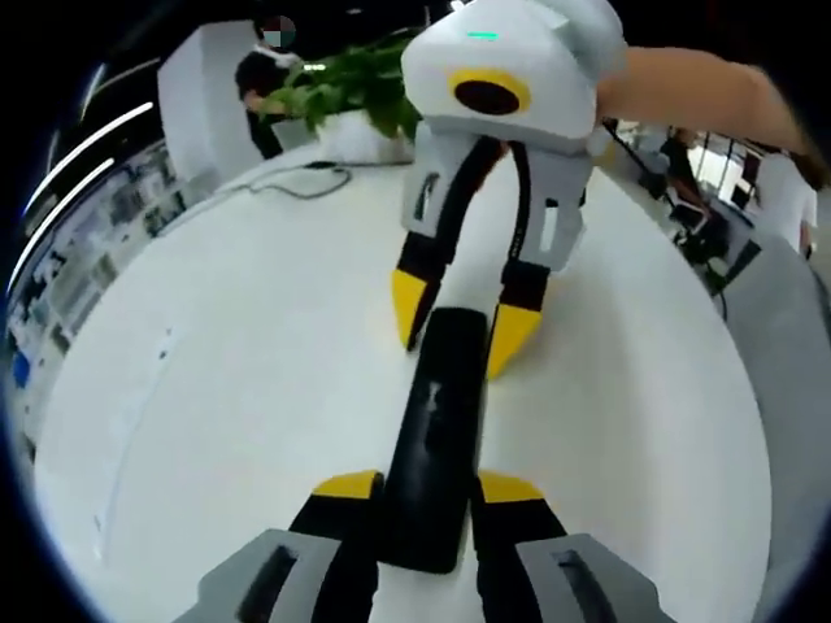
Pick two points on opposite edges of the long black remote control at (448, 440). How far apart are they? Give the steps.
Physical span ≈ 3.8 cm
Endpoints: (400, 431), (478, 447)
Span in the image = √((478 - 400)² + (447 - 431)²) = 80 px
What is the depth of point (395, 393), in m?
0.161
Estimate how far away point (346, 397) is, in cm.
15.9
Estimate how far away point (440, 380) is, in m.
0.141
